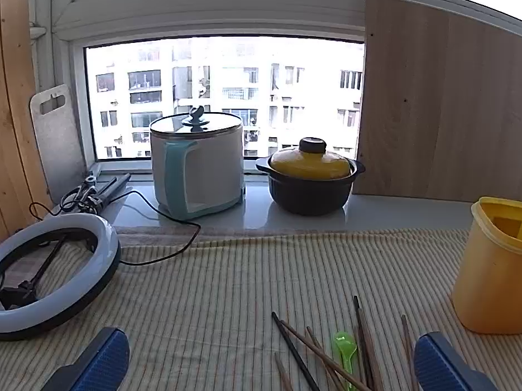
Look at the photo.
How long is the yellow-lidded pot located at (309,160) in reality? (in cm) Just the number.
13.8
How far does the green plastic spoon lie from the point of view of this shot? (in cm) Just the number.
35.5
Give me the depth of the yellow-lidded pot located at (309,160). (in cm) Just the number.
58.2
